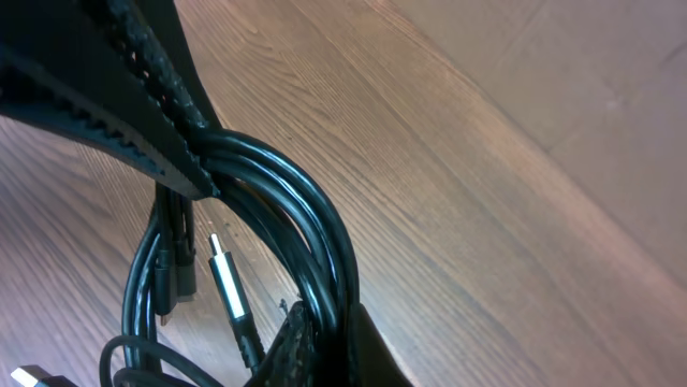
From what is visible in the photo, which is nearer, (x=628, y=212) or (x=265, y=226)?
(x=265, y=226)

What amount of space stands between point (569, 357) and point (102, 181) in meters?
0.555

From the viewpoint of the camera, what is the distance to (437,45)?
0.591m

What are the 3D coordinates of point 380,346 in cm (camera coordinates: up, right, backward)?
(-3.0, 0.8, -6.8)

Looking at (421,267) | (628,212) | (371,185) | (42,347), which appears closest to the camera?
(42,347)

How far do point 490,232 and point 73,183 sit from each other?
487 mm

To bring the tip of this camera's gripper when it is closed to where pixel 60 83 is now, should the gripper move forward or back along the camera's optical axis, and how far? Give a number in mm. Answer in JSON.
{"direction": "back", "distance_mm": 23}

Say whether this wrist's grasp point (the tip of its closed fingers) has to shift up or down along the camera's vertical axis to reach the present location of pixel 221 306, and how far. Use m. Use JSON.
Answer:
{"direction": "down", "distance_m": 0.079}

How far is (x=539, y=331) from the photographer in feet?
1.297

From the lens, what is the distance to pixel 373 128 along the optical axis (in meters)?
0.483

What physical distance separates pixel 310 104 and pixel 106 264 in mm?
305

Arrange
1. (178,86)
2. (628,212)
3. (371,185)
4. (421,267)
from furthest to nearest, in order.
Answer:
(628,212)
(371,185)
(421,267)
(178,86)

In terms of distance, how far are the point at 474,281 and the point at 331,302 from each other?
359 millimetres

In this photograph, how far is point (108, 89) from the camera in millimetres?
80

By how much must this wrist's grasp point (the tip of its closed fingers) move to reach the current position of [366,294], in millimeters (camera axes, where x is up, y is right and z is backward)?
(-76, 28, -282)

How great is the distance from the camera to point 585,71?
438mm

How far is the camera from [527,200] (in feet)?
1.569

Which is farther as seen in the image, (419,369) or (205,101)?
(419,369)

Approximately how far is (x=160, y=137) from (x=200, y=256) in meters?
0.300

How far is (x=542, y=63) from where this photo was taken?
474mm

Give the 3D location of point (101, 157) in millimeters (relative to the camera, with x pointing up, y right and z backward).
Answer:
(39, -271, -391)

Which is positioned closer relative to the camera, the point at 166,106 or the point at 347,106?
the point at 166,106

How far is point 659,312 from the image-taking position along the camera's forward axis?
0.436 meters

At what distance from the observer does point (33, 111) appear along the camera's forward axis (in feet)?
0.317

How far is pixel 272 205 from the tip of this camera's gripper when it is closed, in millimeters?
39

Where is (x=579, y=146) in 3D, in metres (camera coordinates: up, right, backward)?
(0.063, 0.335, -0.486)

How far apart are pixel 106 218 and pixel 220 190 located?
326 mm
